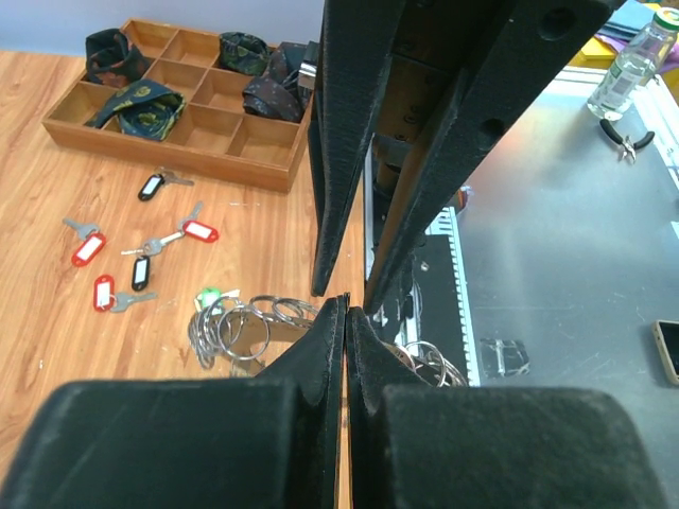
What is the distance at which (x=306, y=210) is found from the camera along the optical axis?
57.6 cm

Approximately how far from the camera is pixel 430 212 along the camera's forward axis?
0.461ft

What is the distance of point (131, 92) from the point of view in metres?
0.564

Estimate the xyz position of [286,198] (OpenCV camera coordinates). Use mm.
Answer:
(-83, -84, 583)

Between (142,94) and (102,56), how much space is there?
114 mm

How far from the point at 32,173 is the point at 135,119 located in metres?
0.162

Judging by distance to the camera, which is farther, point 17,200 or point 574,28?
point 17,200

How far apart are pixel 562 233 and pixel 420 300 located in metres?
0.250

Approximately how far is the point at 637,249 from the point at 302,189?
490mm

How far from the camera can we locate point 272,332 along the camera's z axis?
0.477m

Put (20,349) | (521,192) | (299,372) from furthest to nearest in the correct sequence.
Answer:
1. (521,192)
2. (20,349)
3. (299,372)

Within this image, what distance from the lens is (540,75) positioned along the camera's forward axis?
109 millimetres

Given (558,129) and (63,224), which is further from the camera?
(558,129)

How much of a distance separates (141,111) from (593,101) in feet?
2.449

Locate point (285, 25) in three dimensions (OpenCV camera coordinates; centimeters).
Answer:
(-10.3, -40.0, 70.6)

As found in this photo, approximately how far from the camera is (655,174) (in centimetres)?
67.6

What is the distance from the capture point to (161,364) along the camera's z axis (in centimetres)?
45.3

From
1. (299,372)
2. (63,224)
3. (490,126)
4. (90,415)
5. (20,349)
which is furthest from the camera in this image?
(63,224)

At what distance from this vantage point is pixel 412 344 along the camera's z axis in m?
0.488

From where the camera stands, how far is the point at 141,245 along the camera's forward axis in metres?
0.525

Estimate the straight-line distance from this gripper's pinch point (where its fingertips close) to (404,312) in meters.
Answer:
0.370

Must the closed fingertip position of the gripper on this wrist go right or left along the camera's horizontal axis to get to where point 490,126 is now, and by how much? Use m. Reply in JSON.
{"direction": "right", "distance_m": 0.045}

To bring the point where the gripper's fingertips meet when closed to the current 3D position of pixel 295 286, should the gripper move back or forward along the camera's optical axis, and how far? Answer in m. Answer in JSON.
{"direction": "forward", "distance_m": 0.366}

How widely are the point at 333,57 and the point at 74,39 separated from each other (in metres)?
0.854

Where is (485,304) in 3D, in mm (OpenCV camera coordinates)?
(177, 59, 525)

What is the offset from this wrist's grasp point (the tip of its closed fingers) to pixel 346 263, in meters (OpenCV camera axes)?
(0.001, -0.012, 0.390)

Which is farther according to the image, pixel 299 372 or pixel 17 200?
pixel 17 200
